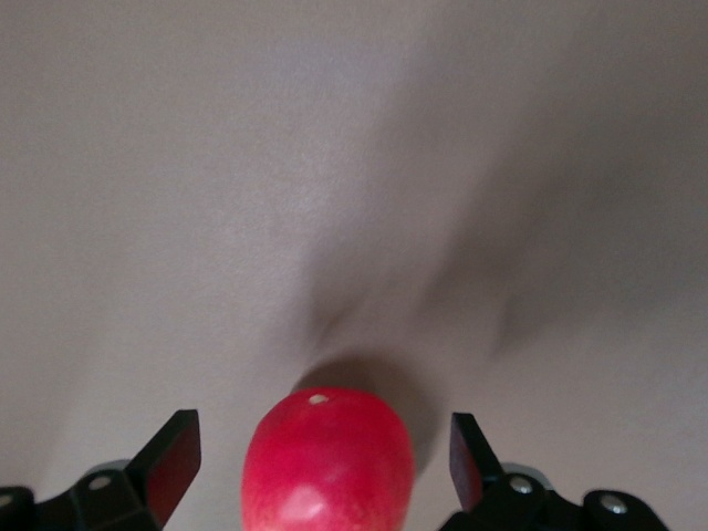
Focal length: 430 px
Q1. Could you estimate how far the fruit at x=329, y=459 is from the camera?
A1. I'd say 15.9 cm.

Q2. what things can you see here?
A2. a rounded object, two gripper fingers, a plain surface

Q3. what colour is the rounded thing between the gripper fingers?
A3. it's a bright pinkish red.

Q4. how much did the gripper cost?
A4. can't tell from the photo

Q5. From where this photo was taken, how far away is pixel x=295, y=447?
A5. I'd estimate 16.4 cm.

Q6. Work out how far the fruit at x=329, y=459 is from pixel x=295, y=447.
A6. I'd say 1.4 cm.

